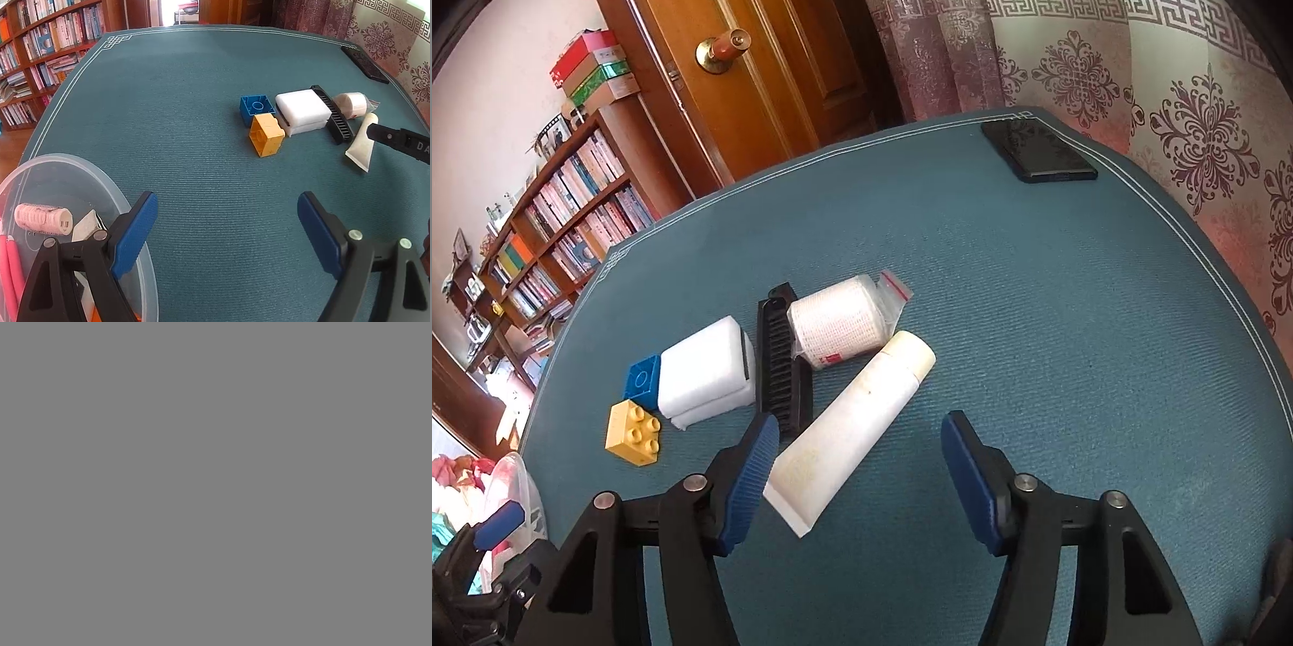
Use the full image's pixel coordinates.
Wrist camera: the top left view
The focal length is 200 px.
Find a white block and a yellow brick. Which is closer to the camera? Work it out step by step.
White block: pixel (303, 110), depth ≈ 21.3 cm
Yellow brick: pixel (266, 136), depth ≈ 18.1 cm
Depths: 18.1 < 21.3
Closer: yellow brick
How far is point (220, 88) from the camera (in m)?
0.271
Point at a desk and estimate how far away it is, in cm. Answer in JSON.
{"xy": [173, 99], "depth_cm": 25.1}
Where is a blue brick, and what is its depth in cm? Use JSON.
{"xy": [256, 108], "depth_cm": 22.7}
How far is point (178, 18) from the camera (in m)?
2.442
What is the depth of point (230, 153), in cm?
20.2
